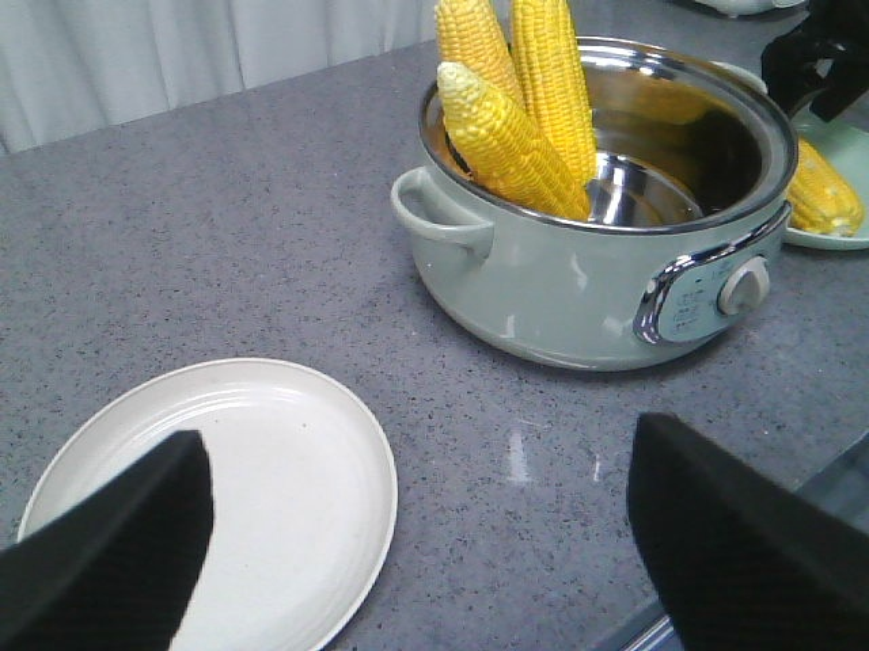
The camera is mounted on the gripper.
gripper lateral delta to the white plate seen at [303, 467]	0.067 m left
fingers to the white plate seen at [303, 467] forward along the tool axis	0.232 m
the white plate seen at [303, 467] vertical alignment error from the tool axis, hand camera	0.170 m down
